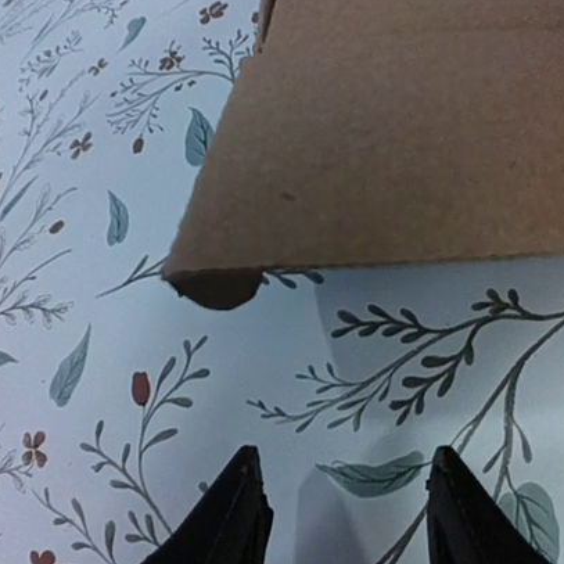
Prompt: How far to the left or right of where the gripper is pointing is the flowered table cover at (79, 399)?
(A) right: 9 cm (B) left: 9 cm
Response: (B) left: 9 cm

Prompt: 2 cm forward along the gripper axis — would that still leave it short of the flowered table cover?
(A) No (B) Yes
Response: (B) Yes

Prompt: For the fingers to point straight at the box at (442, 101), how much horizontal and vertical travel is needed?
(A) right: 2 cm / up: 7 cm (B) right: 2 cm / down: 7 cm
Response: (A) right: 2 cm / up: 7 cm

